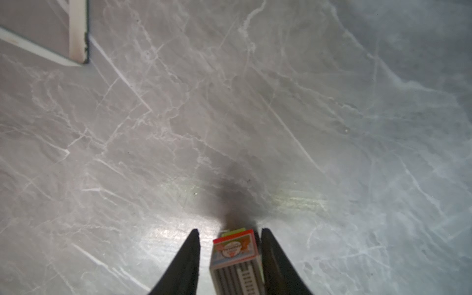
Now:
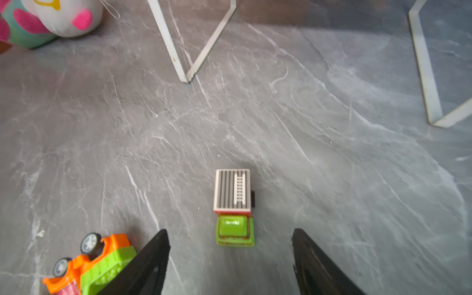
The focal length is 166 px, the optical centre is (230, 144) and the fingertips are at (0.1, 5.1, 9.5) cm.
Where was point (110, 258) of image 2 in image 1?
out of view
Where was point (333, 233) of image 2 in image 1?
[347, 246]
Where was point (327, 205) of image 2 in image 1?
[341, 220]
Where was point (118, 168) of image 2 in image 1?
[64, 250]
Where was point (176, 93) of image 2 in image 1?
[75, 94]
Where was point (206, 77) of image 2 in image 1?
[113, 39]
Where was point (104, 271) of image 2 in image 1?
out of view
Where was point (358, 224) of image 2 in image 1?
[373, 230]
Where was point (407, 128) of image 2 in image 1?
[450, 79]
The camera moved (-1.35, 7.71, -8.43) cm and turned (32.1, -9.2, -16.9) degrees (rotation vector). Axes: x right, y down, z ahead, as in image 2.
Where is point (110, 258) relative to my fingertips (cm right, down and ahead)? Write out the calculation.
Match in image 1: out of view, so can't triangulate
Depth by eye ≈ 11.9 cm
Right of the camera ≈ -8.7 cm
Down from the camera ≈ 7.7 cm
From the fingertips = (right, down, depth) - fingertips = (-8.7, 7.7, 11.9) - (0.1, 5.1, 9.5) = (-8.8, 2.6, 2.4) cm
Would closing now pinch that exact spot? no
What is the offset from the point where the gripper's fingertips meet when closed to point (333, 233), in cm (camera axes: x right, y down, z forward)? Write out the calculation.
Match in image 1: (347, 246)
Lens distortion: small
With the camera's turn undone = (347, 246) rotated by (-32.1, 9.2, 16.9) degrees = (474, 686)
Parallax in y = 686 - 233 = 453 px
Pixels from centre = 686 - 144 = 542 px
Depth = (focal length · move down - pixels from centre · move ahead) / parallax = (166 · 7.71 - 542 · (-8.43)) / 453 = (1279.86 - (-4569.06)) / 453 = 5848.92 / 453 = 12.9 cm
Right of the camera ≈ 8.0 cm
Down from the camera ≈ 6.5 cm
From the fingertips = (right, down, depth) - fingertips = (8.0, 6.5, 12.9) - (0.1, 5.1, 9.5) = (7.9, 1.4, 3.4) cm
Would closing now pinch that exact spot? no
